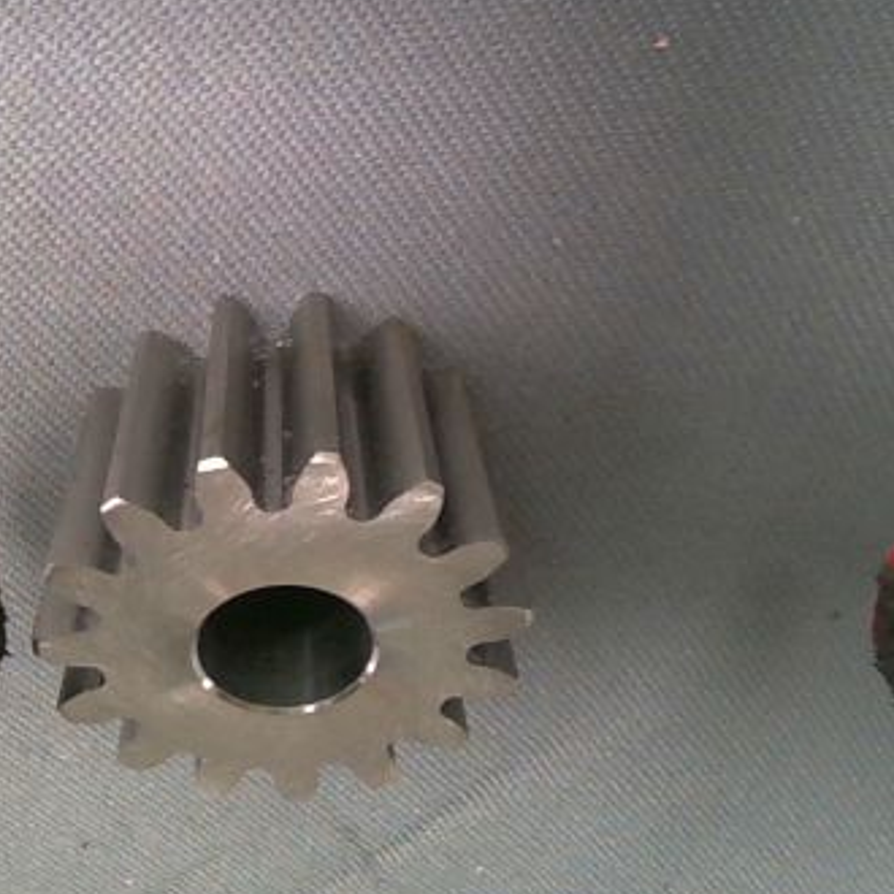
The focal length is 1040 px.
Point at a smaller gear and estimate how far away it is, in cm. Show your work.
Location: (269, 581)
Opposite edges: (69, 493), (483, 593)
Size in pixels = √((483 - 69)² + (593 - 493)²) = 426 px
Physical size ≈ 3.6 cm
Depth = focal length · physical size / size in pixels = 1040 · 3.6 / 426 = 8.8 cm
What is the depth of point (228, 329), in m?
0.095
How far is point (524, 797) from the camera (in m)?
0.139
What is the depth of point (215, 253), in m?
0.096
